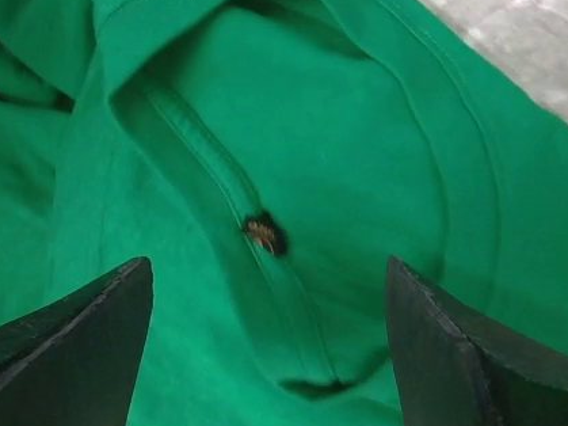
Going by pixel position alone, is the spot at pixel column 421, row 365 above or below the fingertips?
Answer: below
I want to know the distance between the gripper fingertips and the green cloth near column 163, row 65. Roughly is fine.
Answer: 4 in
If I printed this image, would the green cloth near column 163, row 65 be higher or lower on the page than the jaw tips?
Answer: higher
